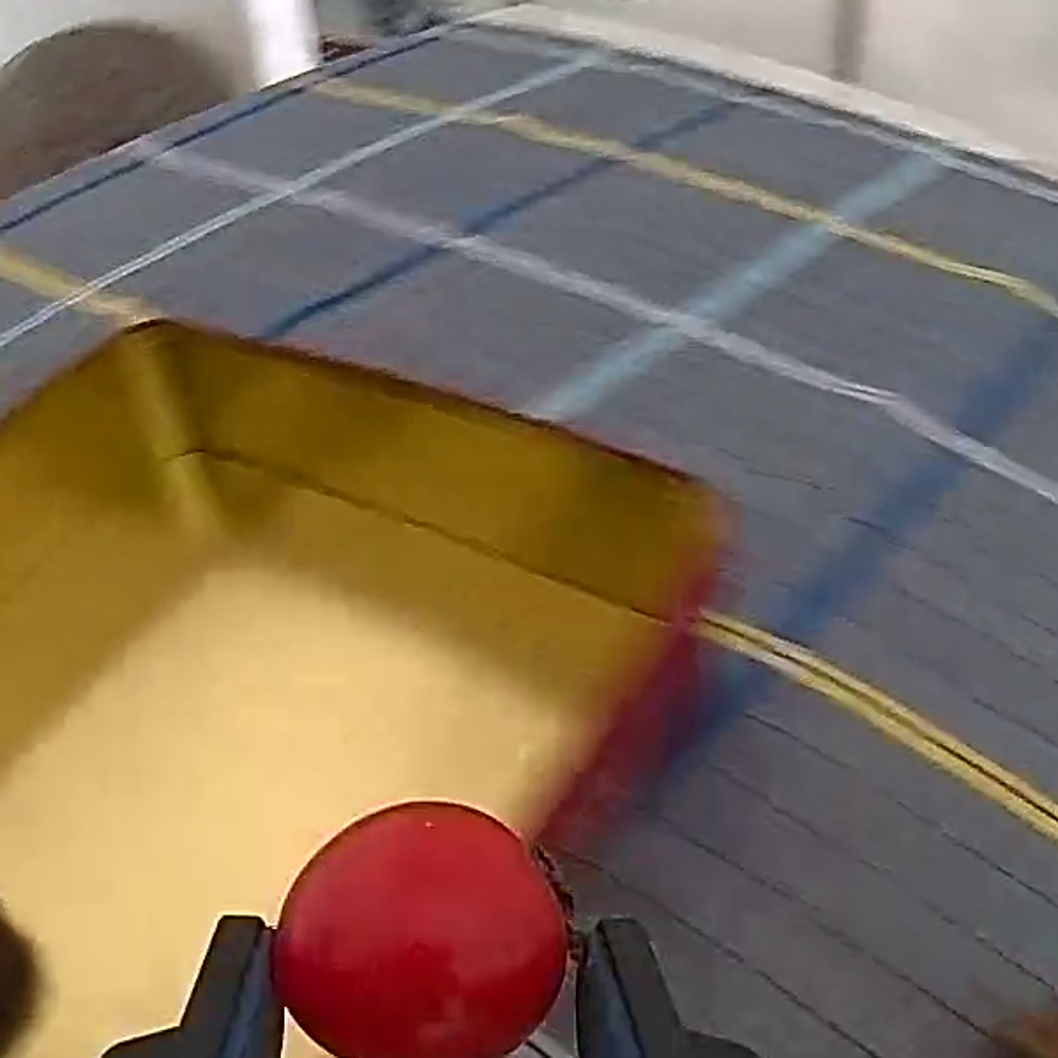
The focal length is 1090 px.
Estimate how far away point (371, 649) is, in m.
0.260
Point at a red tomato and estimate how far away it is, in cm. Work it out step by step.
Location: (417, 935)
Edge pixels: (321, 1045), (524, 842)
Size in the image = √((524 − 321)² + (1045 − 842)²) = 287 px
Actual size ≈ 3.0 cm
Distance from the camera = focal length × actual size / size in the image = 1090 × 3.0 / 287 = 11.4 cm
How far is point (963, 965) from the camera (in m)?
0.190
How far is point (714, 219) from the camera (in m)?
0.389
